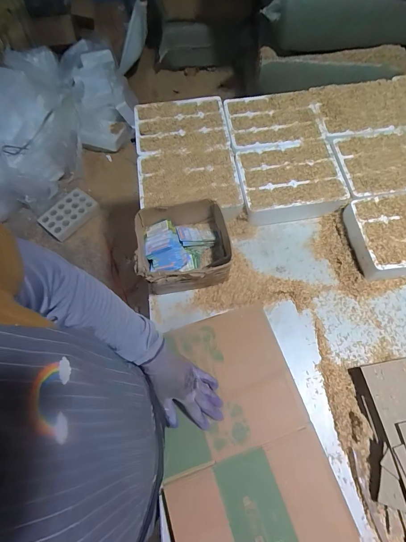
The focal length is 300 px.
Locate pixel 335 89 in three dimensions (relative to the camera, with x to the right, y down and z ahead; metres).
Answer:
(0.366, -0.502, 0.836)

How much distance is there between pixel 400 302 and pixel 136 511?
0.647 meters

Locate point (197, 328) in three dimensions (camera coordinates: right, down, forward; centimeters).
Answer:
(-1.2, 12.1, 63.6)

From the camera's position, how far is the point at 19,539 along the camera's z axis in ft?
0.639

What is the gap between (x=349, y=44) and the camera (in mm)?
1374

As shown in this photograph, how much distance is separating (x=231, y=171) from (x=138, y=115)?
321 mm

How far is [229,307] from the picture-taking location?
67.2 centimetres

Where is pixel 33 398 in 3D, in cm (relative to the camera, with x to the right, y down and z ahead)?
(-13.2, 9.9, 23.6)

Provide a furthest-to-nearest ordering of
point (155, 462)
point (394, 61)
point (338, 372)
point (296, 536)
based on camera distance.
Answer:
1. point (394, 61)
2. point (338, 372)
3. point (296, 536)
4. point (155, 462)

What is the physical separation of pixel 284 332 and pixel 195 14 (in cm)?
208.4

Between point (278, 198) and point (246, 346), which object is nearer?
point (246, 346)

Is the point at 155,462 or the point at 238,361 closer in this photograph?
the point at 155,462

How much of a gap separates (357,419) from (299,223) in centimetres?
44.6

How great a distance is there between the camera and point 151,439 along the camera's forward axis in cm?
43.8

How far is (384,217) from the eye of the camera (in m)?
0.681

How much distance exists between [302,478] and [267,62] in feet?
5.416

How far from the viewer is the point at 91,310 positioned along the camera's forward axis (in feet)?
1.411

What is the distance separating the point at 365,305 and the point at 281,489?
405mm

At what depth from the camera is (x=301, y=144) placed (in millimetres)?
771

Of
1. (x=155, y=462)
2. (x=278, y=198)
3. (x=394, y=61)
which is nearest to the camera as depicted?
(x=155, y=462)

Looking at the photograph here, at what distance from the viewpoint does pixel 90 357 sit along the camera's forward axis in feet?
1.050

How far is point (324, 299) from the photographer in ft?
2.246
